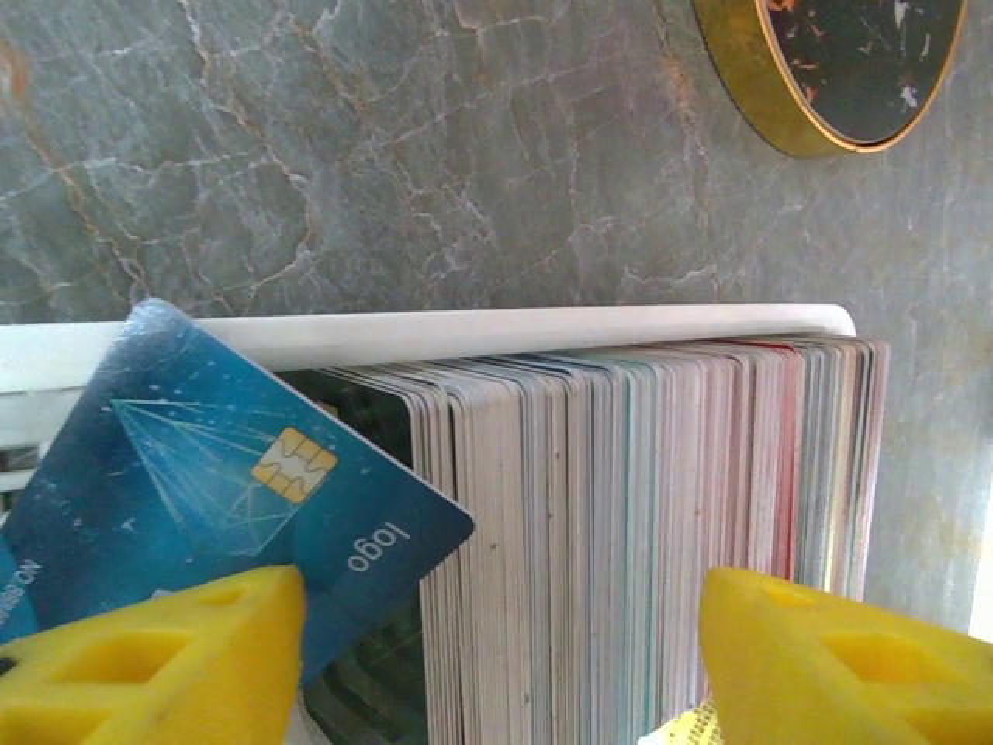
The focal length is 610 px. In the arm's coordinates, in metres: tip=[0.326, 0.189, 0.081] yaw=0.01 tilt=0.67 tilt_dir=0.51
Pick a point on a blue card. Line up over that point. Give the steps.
Blue card: pixel (191, 469)
Where the gripper would land: (478, 575)
Error right in the image ≈ -0.040 m
Error up in the image ≈ 0.021 m
Image right, in the arm's axes = (cos(yaw), sin(yaw)) = (cos(0.01), sin(0.01)) = (1.000, 0.010)
Image up, in the arm's axes = (-sin(yaw), cos(yaw)) = (-0.010, 1.000)
Move = error right × image right + error up × image up = -0.040 × (1.000, 0.010) + 0.021 × (-0.010, 1.000) = (-0.040, 0.021) m
Target = tip + move = (0.326, 0.189) + (-0.040, 0.021) = (0.286, 0.210) m
Length of the move = √((-0.040)² + 0.021²) = 0.045 m
Lined up already (within 0.02 m)? 0.045 ≥ 0.02, so no
